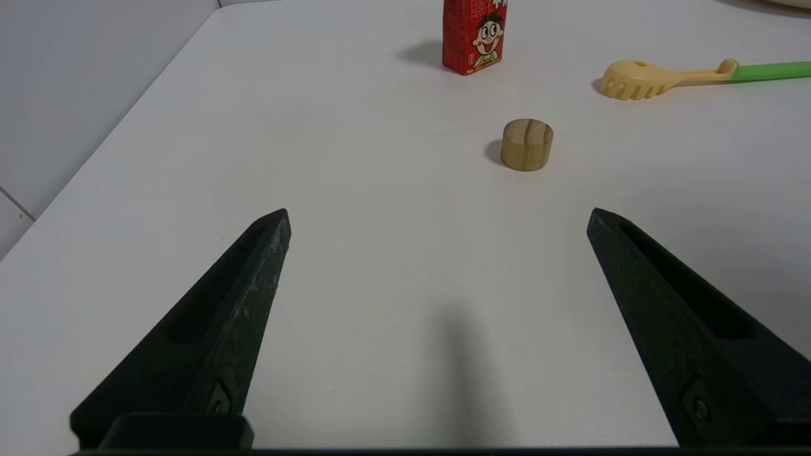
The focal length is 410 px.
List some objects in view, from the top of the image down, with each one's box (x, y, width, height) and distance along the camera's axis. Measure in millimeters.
1. red drink carton: [442, 0, 65, 75]; 331 mm
2. wooden cylinder block: [501, 118, 51, 53]; 255 mm

